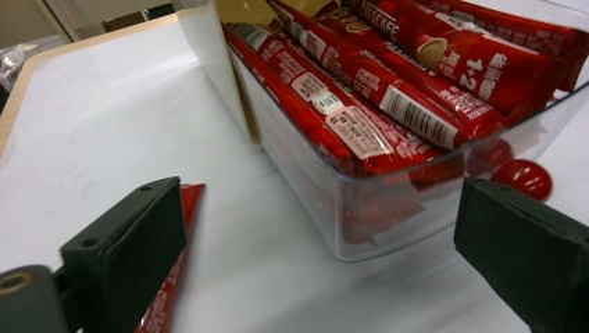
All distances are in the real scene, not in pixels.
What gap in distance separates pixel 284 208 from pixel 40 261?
0.137 metres

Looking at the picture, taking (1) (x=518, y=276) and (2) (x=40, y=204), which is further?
(2) (x=40, y=204)

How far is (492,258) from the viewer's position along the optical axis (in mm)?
77

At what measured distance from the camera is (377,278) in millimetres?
138

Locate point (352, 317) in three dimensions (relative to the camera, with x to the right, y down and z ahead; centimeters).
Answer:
(2.5, 6.4, 12.9)

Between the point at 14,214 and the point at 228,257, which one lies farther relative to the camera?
the point at 14,214

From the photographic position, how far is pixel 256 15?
6.90 inches

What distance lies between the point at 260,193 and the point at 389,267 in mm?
81

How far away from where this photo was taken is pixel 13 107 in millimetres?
284

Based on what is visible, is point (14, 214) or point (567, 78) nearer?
point (567, 78)

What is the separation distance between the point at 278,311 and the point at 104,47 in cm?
35.3

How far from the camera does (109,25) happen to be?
1577 mm

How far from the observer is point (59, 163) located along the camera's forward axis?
0.218 metres

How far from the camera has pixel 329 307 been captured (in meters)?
0.132

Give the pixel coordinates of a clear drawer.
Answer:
(388, 208)

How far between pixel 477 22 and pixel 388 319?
140mm

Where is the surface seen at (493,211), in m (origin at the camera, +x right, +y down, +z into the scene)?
(0.050, 0.011, 0.076)

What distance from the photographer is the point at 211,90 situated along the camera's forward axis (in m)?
0.255
